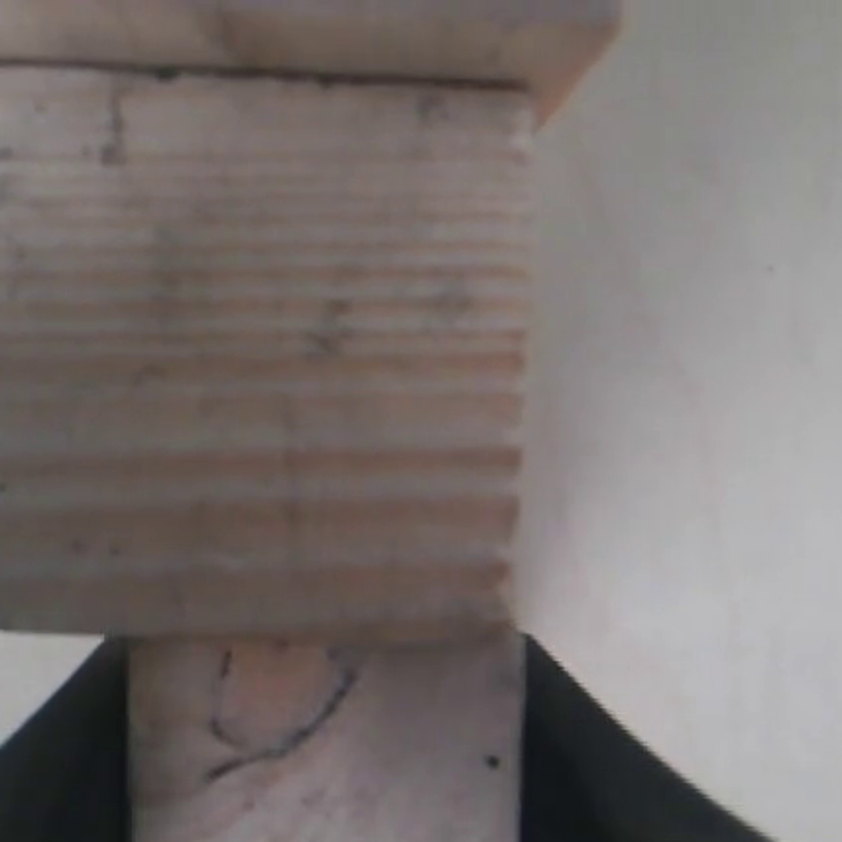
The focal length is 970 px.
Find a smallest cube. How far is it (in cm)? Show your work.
Location: (319, 787)
Opposite edges: (130, 789), (518, 789)
Apparent span = 518 - 130 = 388 px
True span ≈ 3.8 cm
Distance from the camera = focal length · true span / apparent span = 970 · 3.8 / 388 = 9.5 cm
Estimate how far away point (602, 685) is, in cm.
13.5
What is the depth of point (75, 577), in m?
0.09
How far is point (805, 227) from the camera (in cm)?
13.2
